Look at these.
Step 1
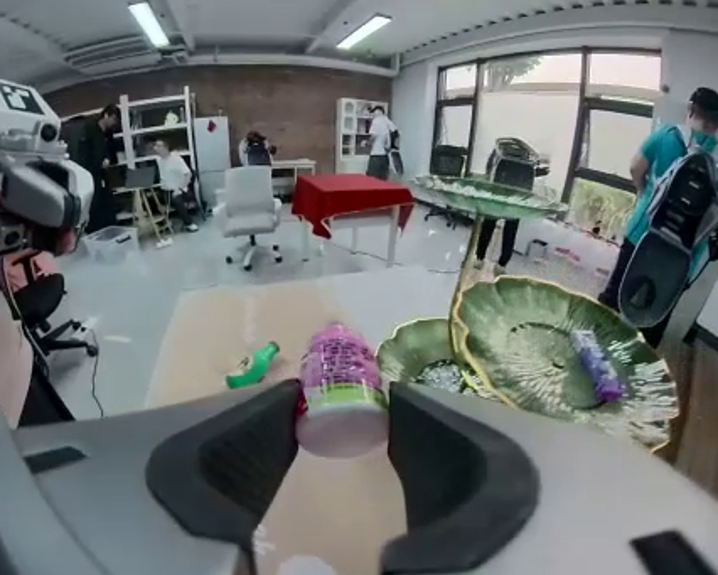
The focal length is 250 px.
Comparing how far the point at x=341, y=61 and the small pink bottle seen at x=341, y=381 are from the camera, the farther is the point at x=341, y=61.
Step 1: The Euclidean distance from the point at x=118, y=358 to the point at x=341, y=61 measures five hundred nineteen centimetres.
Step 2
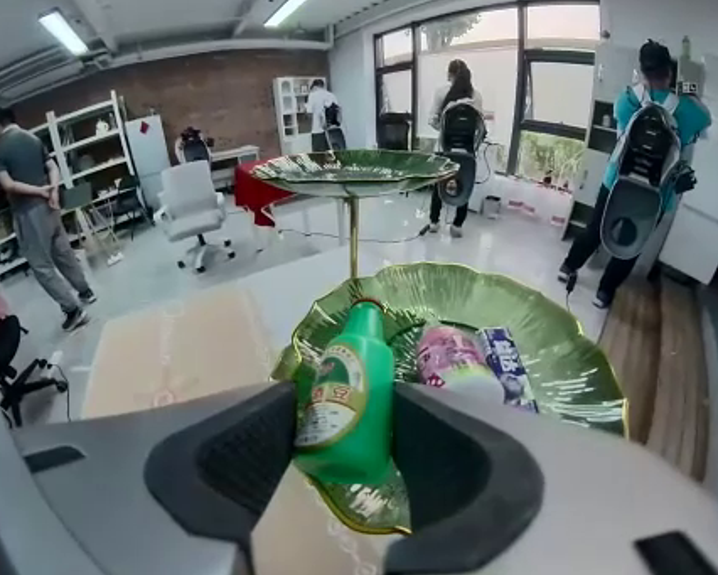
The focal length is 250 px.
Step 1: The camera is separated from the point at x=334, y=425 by nine centimetres.
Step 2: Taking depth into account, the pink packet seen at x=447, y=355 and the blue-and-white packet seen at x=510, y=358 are five centimetres apart.
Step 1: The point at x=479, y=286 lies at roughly twenty-three centimetres from the camera.
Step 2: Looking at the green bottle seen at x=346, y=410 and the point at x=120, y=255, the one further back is the point at x=120, y=255.
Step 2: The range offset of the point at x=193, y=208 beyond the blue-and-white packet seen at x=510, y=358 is one hundred eighty-two centimetres.
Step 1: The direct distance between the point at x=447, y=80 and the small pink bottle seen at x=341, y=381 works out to five hundred twenty-nine centimetres.
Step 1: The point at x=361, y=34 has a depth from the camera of two hundred thirty-five centimetres.
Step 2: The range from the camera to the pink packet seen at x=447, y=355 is fourteen centimetres.
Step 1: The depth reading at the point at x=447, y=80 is three hundred fifty-six centimetres.
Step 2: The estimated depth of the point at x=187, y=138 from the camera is two hundred forty centimetres.
